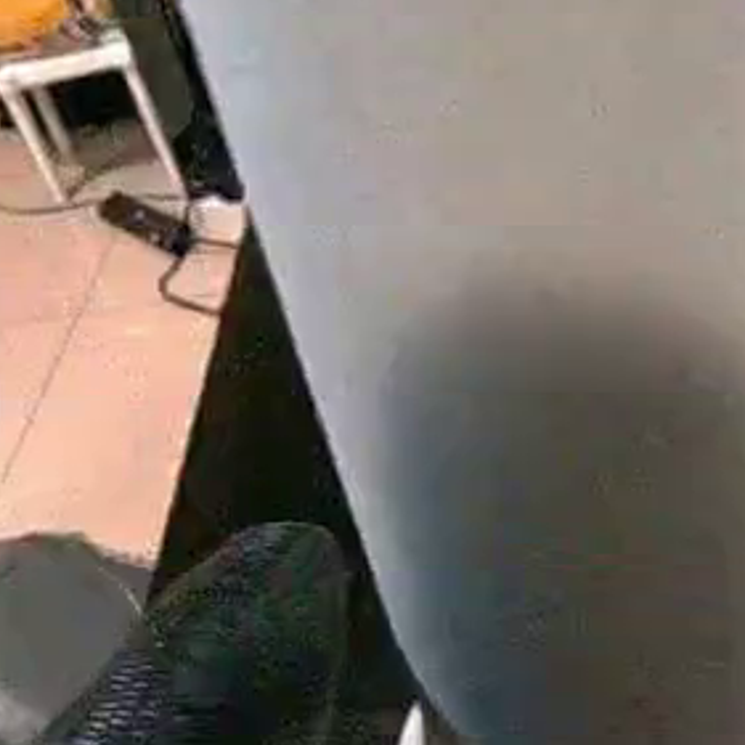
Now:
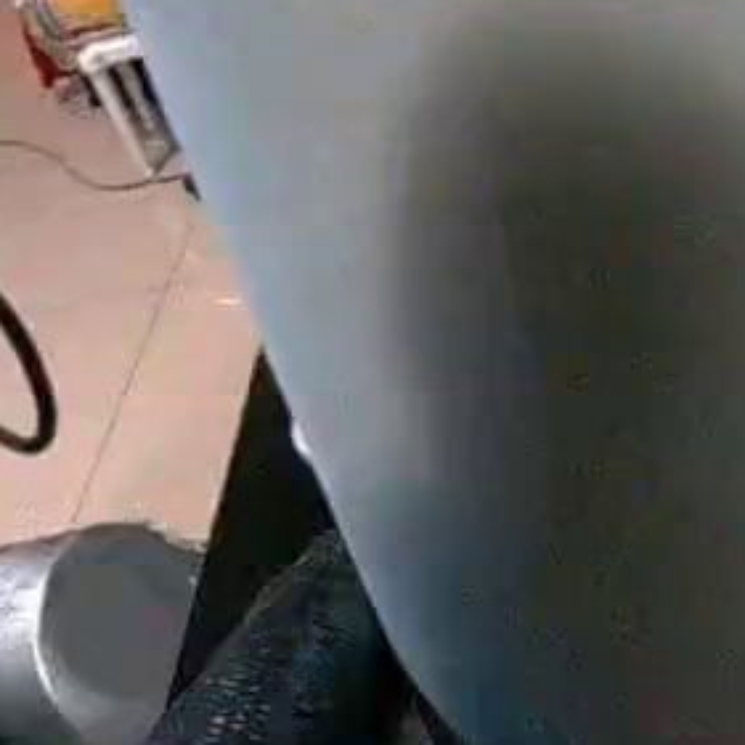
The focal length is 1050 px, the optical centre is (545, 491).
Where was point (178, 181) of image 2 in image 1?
[90, 207]
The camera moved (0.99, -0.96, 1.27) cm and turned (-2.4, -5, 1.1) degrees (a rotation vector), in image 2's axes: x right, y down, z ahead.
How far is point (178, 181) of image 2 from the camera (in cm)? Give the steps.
Same point in image 1: (90, 207)
Lens distortion: small
With the camera's turn undone = (90, 207) rotated by (2.4, 5, -1.1) degrees = (185, 177)
Shift in x = 185 − 178 = 7 px, too small to triangulate
Estimated depth ≈ 184.6 cm
